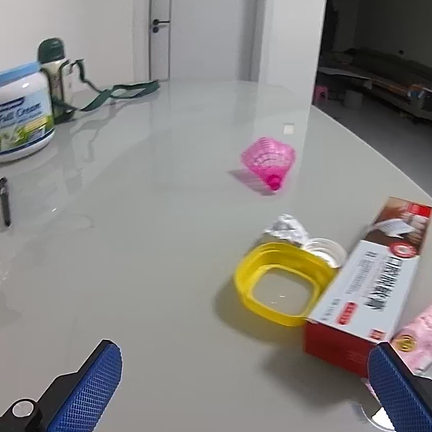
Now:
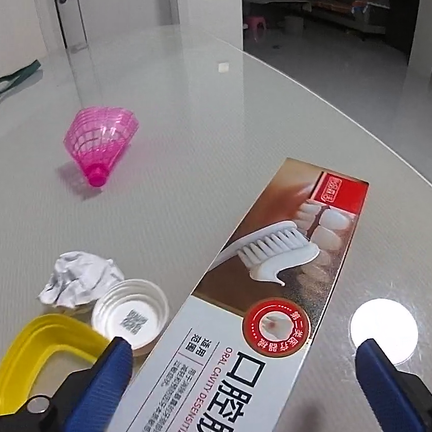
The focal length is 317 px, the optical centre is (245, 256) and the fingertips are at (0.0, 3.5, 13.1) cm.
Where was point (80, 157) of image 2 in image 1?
[263, 168]
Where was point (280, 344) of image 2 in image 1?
[406, 254]
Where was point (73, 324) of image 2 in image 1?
[295, 250]
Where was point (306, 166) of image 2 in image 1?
[399, 200]
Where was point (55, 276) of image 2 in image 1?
[278, 224]
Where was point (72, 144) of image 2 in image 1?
[254, 158]
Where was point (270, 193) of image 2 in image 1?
[386, 208]
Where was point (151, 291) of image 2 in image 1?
[327, 246]
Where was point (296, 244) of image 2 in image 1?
[403, 226]
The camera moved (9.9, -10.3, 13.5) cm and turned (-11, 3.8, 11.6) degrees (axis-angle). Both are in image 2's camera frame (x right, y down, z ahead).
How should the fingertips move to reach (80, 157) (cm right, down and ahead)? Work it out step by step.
Same point in image 1: (263, 168)
Lens distortion: too large to triangulate
Estimated depth ≈ 22.4 cm
Right of the camera ≈ -13.5 cm
Down from the camera ≈ -8.1 cm
Offset = (right, down, depth) - fingertips = (-13.5, -8.1, 22.4) - (0.0, 3.5, 13.1) = (-13.5, -11.6, 9.3) cm
Would closing now pinch that exact spot? no
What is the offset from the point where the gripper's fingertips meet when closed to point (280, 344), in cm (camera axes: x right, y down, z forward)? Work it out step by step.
Same point in image 1: (406, 254)
Lens distortion: large, but it mostly cancels out here
Corrected for the turn = (406, 254) rotated by (11, -3.8, -11.6) degrees = (375, 163)
Parallax in y = 163 - 344 = -181 px
Pixels from centre = 163 - 256 = -93 px
Depth = (focal length × move down - pixels from centre × move ahead) / parallax = (317 × (-10.3) - (-93) × 13.5) / (-181) = (-3265.1 - (-1255.5)) / (-181) = -2009.6 / (-181) = 11.1 cm
Right of the camera = (x - centre x) × depth / focal length = (280 - 245) × 11.1 / 317 = 1.2 cm
Down from the camera = (y - centre y) × depth / focal length = (344 - 256) × 11.1 / 317 = 3.1 cm
Offset = (right, down, depth) - fingertips = (1.2, 3.1, 11.1) - (0.0, 3.5, 13.1) = (1.2, -0.4, -2.0) cm
Would closing now pinch that exact spot? yes
